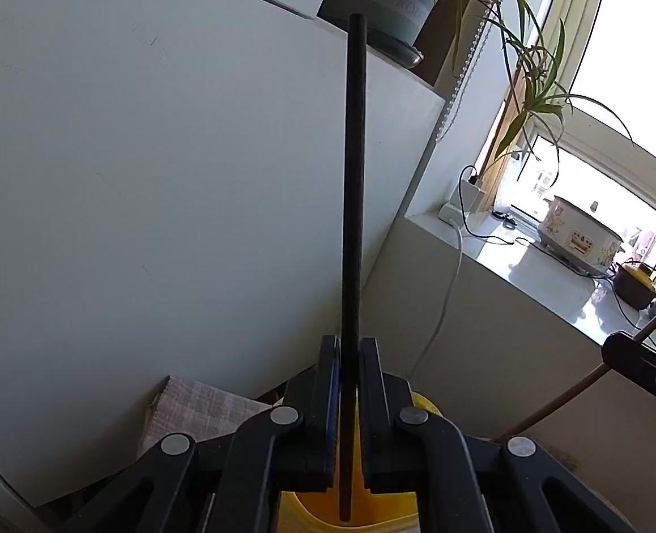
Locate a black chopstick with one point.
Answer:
(354,173)

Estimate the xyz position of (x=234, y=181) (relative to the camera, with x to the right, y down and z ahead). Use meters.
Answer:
(-0.075, -0.068, 0.267)

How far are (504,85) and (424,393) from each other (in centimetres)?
64.4

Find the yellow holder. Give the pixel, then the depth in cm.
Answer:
(344, 530), 15.4 cm

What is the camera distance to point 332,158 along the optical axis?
34.5cm

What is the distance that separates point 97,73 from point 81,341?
0.197 meters

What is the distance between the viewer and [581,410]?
41.2cm

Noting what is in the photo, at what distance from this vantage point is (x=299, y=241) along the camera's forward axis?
0.388 m

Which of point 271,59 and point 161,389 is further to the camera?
point 161,389

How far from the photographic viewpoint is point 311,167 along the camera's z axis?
1.085ft

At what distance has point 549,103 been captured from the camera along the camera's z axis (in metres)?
0.274

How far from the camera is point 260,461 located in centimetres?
6.2

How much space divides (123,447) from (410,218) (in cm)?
53.7

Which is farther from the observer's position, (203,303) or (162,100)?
(203,303)

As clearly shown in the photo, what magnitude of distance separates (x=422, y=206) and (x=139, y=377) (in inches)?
19.93

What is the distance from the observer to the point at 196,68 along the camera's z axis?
184 millimetres

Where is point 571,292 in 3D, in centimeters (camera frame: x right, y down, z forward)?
(48.4, 5.5, 57.2)

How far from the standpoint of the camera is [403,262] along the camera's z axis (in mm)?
566

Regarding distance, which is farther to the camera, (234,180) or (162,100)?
(234,180)
